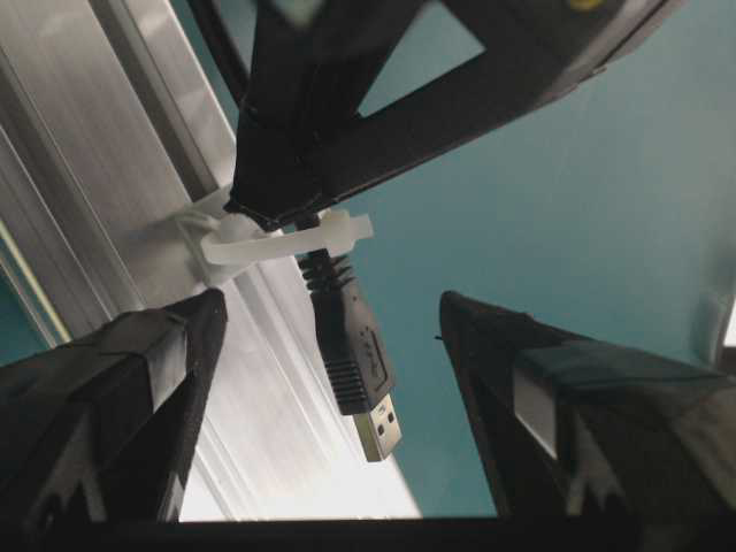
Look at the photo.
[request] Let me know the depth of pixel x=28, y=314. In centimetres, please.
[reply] 17.0cm
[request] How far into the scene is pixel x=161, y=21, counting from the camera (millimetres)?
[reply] 172mm
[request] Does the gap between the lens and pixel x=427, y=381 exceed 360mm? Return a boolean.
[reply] false
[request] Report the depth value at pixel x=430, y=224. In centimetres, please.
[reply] 24.9cm
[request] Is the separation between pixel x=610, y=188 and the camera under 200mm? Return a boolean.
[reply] false
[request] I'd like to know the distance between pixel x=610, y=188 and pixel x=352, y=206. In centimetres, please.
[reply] 13.0cm
